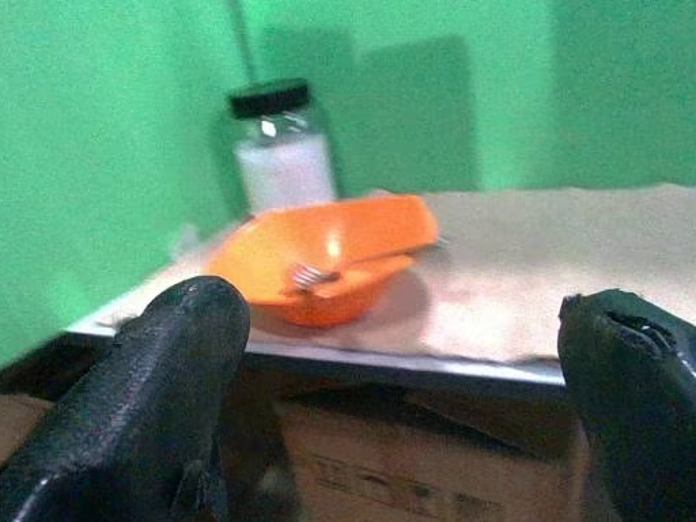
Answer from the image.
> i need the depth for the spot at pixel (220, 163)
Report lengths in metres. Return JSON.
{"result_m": 0.63}
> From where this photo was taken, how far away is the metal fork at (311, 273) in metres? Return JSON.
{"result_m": 0.48}
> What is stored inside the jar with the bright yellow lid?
The lid of the jar is black rather than yellow, and the jar holds something white.
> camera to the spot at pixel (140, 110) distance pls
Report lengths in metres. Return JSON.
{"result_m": 0.54}
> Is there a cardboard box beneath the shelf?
Yes, there is.
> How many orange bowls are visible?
One orange bowl.
